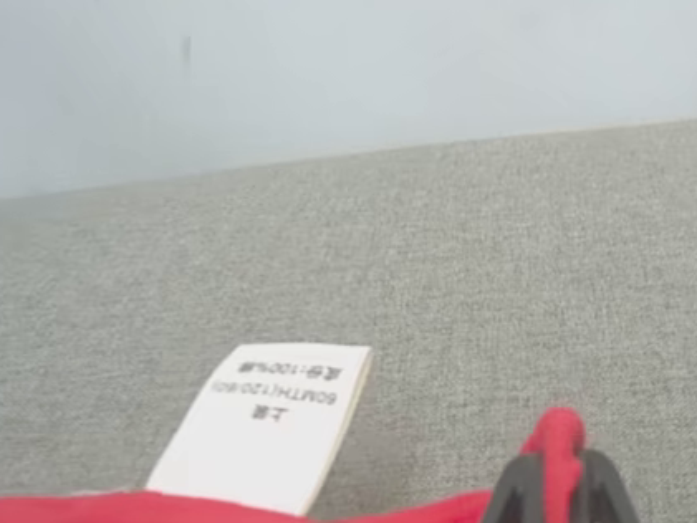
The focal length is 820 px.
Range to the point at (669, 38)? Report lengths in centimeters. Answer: About 44.2 cm from the camera.
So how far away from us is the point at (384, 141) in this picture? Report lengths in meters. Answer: About 0.501 m from the camera.
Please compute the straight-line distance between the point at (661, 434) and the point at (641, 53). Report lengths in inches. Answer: 13.5 in
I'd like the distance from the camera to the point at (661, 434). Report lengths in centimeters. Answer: The point at (661, 434) sits about 15.5 cm away.
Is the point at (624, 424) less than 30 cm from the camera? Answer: yep
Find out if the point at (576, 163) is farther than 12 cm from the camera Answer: yep
